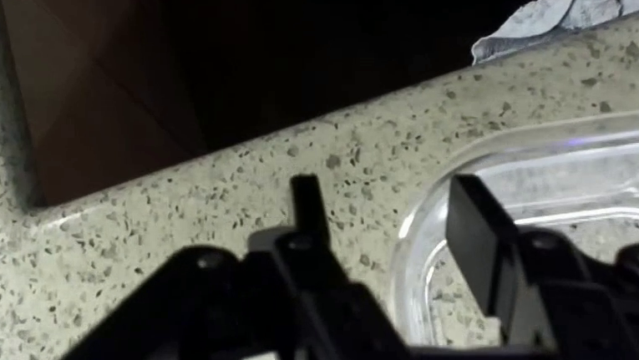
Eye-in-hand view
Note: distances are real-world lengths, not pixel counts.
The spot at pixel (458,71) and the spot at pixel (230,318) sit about 16.5cm from each other.
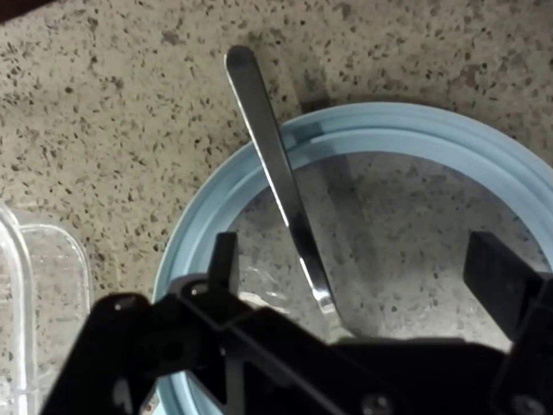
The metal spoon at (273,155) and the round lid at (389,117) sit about 5.2cm from each other.
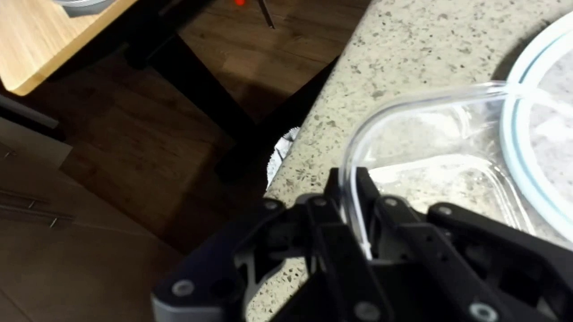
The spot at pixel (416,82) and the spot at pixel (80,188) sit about 127.2cm from each other.
